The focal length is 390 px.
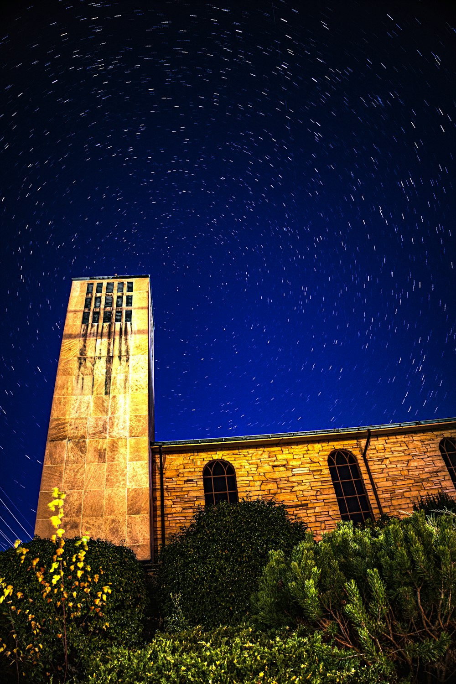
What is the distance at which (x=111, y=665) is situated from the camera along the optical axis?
504cm

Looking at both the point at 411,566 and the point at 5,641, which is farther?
the point at 5,641

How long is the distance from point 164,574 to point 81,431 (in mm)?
6899

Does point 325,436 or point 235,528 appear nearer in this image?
point 235,528

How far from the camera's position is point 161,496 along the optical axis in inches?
560

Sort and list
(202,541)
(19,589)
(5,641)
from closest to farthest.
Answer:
(5,641)
(19,589)
(202,541)

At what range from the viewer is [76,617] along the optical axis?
25.5 ft

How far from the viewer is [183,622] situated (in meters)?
8.70

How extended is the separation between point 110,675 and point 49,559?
456 cm

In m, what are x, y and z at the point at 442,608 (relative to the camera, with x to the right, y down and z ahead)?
(2.93, 3.65, 5.27)

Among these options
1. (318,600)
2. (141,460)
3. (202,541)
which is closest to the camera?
(318,600)

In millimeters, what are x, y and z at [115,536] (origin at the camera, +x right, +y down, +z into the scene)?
(-3809, 6605, 13070)

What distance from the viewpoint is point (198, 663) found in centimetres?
461

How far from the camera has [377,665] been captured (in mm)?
4578

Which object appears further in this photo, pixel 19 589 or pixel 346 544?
pixel 19 589

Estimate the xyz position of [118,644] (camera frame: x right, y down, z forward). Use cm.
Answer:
(-223, 618, 788)

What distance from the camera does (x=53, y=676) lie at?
20.8 feet

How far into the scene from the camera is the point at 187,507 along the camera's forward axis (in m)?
14.2

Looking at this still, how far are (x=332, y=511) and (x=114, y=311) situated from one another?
12508 millimetres

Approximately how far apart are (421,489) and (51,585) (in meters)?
13.5

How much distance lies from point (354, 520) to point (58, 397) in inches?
494

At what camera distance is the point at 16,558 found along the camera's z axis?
8.48 m

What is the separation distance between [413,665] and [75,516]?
11.2 meters
